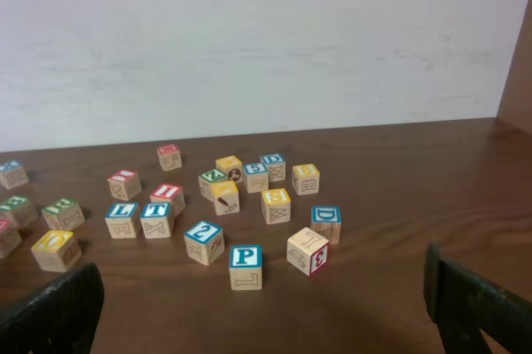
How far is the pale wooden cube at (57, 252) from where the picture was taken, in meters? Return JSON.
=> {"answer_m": 0.313}
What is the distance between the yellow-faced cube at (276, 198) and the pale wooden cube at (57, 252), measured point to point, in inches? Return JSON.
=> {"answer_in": 9.2}
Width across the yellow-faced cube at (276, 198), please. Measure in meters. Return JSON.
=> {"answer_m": 0.032}
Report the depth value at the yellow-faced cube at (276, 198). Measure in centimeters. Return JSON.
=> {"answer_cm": 38.1}
